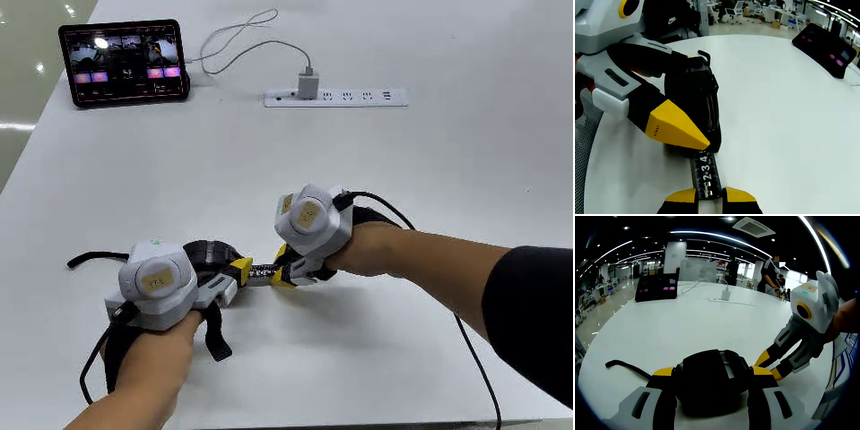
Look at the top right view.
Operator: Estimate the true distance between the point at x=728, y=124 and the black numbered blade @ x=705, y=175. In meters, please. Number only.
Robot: 0.082
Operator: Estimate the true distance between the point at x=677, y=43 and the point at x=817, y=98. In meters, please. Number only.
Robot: 0.451
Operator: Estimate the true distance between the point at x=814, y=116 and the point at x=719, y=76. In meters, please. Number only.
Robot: 0.189
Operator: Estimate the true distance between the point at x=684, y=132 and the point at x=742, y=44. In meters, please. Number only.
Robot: 0.368
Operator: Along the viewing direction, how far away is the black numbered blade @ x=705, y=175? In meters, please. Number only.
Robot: 0.113
